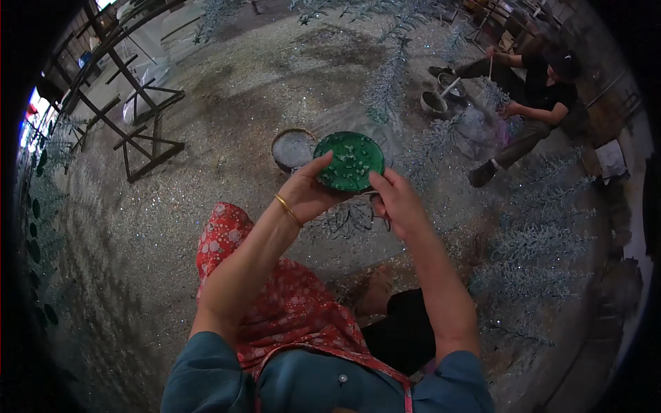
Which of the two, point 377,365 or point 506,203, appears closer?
point 377,365

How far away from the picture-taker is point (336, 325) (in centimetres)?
40.7

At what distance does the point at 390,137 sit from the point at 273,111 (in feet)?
1.85

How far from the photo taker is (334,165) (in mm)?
329

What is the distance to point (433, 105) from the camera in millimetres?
907

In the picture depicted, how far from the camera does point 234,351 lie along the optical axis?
0.688ft

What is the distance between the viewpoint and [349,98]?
0.96 meters

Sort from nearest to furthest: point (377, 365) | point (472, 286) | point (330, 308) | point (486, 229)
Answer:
point (377, 365), point (330, 308), point (472, 286), point (486, 229)

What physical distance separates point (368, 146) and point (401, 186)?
9.7 centimetres

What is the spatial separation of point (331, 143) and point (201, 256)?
0.984ft

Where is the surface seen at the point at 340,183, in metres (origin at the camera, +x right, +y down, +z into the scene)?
(0.005, -0.036, 0.317)

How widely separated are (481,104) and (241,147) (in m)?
1.49

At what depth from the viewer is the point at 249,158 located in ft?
2.77

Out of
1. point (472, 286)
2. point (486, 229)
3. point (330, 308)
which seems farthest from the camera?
point (486, 229)

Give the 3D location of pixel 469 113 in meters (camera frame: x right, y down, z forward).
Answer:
(0.813, -0.579, 1.018)

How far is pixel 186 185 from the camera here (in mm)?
771

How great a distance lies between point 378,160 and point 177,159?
96.6cm

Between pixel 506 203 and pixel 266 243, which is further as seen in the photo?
pixel 506 203

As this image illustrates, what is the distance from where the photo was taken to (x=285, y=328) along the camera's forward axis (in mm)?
354

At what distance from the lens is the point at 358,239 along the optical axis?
802mm

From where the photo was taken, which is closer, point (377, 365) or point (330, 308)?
point (377, 365)

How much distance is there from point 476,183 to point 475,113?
20.08 inches

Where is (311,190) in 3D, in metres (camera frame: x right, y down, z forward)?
(-0.037, -0.024, 0.310)
